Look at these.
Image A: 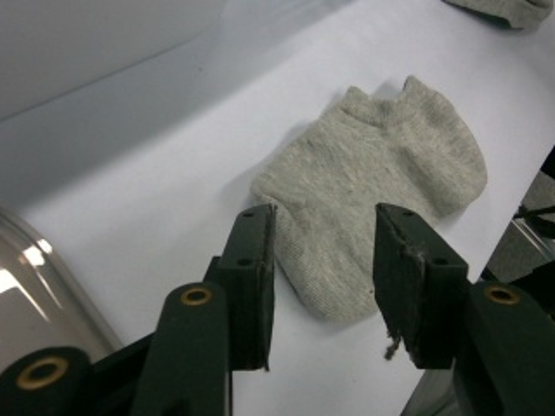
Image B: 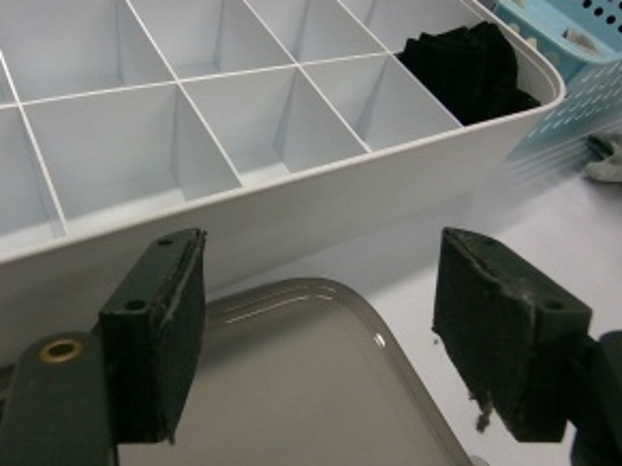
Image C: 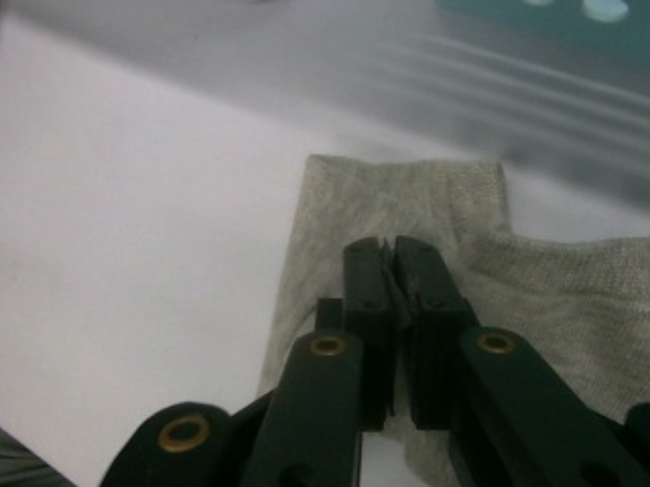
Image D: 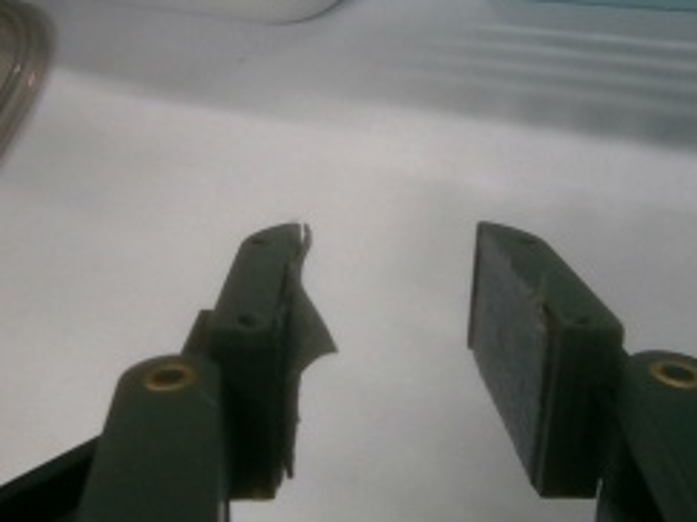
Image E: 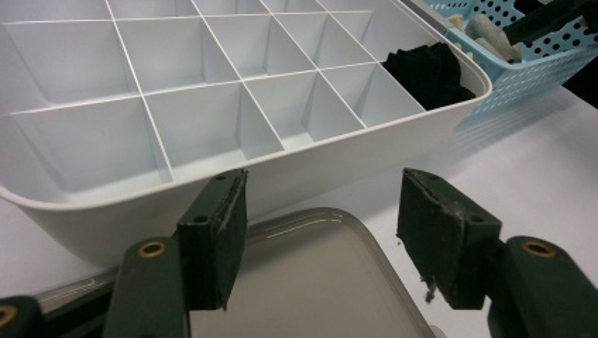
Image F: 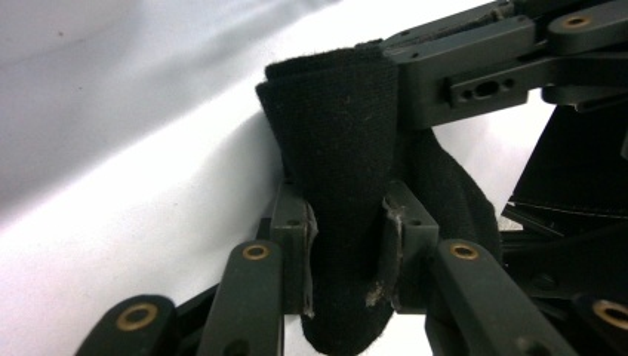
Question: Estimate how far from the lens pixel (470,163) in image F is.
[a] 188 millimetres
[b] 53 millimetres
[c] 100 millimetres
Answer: [a]

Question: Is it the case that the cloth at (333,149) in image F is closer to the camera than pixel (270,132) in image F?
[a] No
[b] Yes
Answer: [b]

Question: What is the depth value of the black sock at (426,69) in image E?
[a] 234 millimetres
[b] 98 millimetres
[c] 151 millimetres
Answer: [a]

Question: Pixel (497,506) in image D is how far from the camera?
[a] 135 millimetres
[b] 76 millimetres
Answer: [a]

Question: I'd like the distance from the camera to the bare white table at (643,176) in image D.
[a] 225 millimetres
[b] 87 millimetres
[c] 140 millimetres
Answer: [c]

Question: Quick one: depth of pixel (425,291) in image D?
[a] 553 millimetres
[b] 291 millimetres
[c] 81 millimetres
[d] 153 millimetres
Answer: [d]

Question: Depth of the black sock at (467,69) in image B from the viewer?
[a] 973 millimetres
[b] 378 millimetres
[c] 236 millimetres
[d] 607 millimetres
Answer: [c]

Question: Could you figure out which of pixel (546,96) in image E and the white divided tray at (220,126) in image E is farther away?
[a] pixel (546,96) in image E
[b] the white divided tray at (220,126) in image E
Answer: [a]

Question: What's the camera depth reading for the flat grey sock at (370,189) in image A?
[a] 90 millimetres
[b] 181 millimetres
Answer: [b]

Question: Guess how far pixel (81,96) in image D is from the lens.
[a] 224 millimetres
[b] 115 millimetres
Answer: [a]

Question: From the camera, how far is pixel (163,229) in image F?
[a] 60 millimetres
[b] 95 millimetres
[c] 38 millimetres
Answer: [b]

